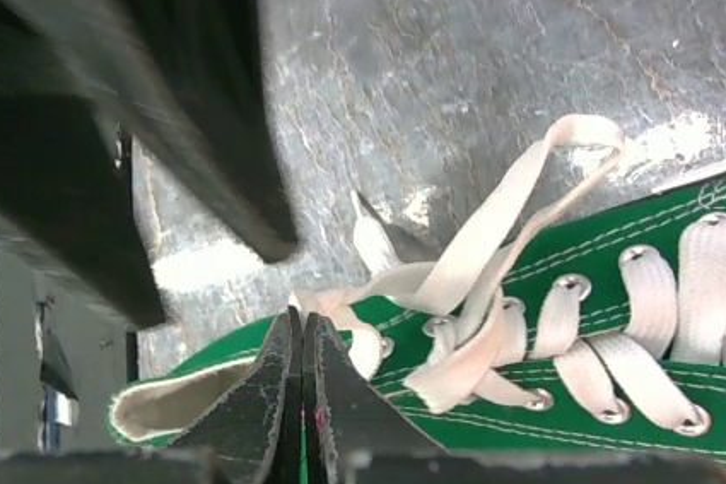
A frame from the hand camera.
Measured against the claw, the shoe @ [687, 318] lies right.
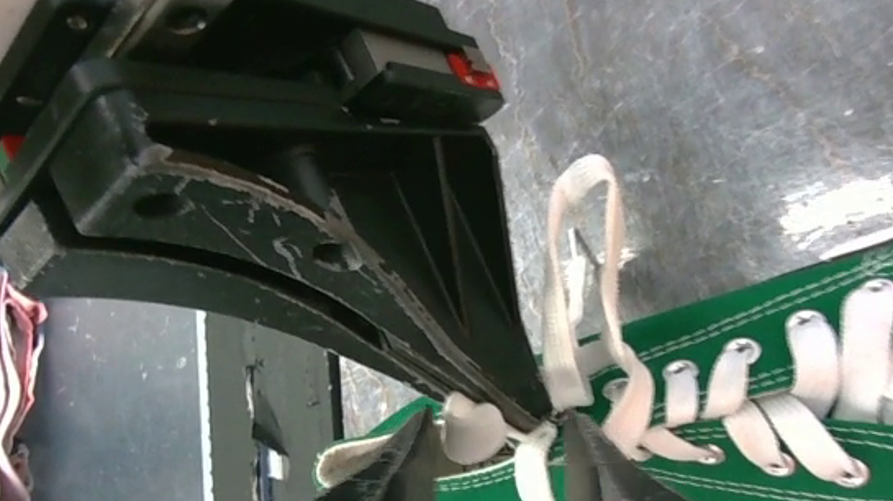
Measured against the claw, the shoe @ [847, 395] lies right.
